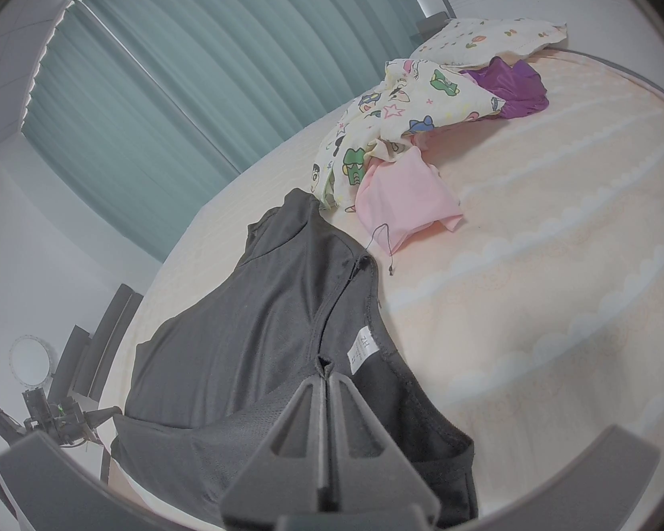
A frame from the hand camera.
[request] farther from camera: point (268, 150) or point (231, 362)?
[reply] Point (268, 150)
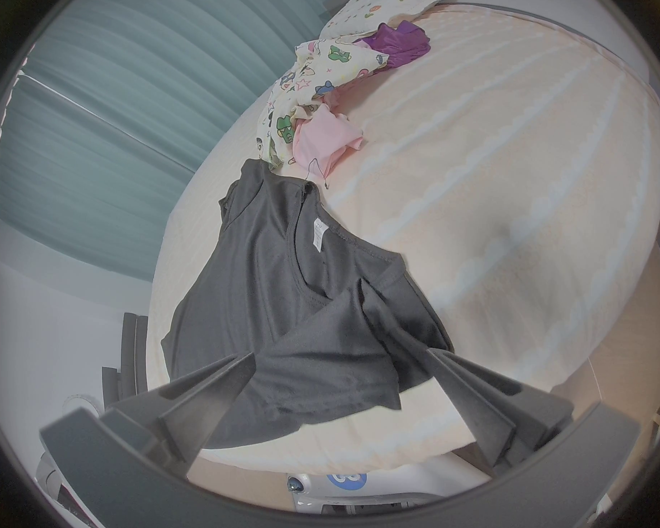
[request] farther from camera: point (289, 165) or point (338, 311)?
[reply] Point (289, 165)
